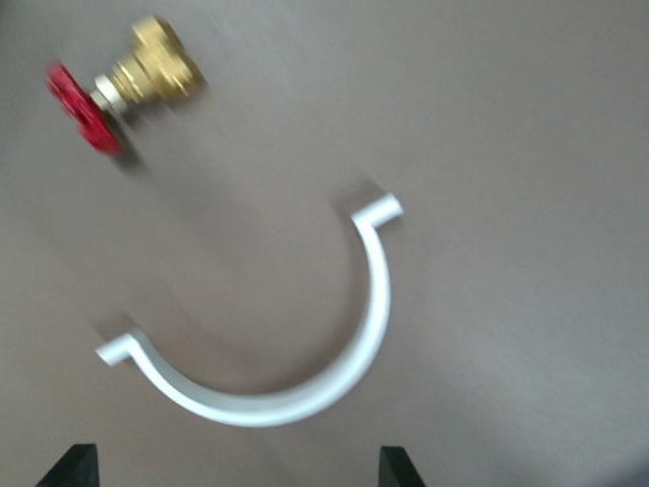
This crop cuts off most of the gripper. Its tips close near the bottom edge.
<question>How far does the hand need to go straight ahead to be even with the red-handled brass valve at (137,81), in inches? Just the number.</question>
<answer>4.2</answer>
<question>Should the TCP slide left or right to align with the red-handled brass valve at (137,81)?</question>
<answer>left</answer>
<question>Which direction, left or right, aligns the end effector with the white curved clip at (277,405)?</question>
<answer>right</answer>
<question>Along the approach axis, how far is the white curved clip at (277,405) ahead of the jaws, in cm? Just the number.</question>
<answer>13.2</answer>
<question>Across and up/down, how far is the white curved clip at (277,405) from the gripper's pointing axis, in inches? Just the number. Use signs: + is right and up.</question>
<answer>0.6, -0.8</answer>
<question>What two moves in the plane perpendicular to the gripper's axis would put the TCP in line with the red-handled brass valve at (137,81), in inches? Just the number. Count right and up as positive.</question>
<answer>-2.4, 6.5</answer>
